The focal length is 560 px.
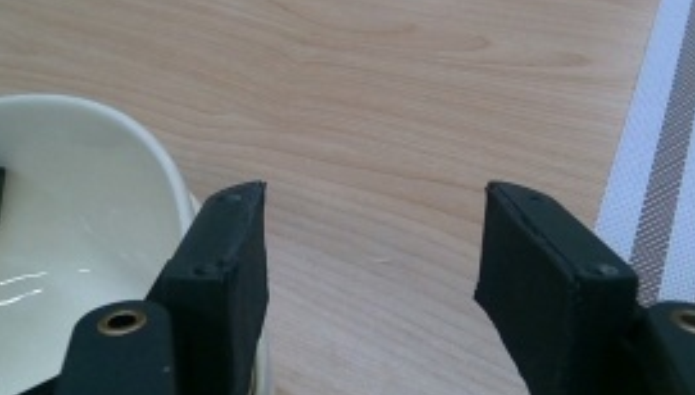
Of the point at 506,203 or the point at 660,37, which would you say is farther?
the point at 660,37

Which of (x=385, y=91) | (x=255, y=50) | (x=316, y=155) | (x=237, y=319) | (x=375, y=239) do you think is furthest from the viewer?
(x=255, y=50)

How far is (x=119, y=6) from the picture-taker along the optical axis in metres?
0.37

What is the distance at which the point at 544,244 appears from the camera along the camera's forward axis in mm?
79

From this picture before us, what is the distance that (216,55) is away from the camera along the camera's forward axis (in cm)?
32.0

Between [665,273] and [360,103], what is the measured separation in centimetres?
15.0

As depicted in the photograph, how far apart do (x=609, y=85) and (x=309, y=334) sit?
0.18 metres

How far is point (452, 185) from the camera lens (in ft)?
0.79

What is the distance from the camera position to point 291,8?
0.34 m

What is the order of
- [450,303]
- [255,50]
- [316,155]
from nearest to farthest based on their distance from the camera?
[450,303]
[316,155]
[255,50]

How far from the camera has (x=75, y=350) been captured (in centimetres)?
6.1

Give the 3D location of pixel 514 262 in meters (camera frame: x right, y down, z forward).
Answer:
(0.026, 0.010, 0.089)

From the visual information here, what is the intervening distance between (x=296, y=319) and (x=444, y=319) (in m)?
0.06

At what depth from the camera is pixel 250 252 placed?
0.278ft

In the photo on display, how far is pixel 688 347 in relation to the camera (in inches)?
2.52

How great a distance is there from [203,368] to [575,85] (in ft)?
0.80

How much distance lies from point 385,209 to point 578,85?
4.44 inches

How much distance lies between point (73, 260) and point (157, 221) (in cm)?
4.5

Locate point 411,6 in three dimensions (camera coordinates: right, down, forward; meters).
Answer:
(0.037, -0.111, 0.322)

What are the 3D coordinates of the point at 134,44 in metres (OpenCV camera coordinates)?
(-0.131, -0.094, 0.337)

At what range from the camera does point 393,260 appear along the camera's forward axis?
0.22 metres

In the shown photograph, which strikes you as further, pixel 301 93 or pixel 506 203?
pixel 301 93
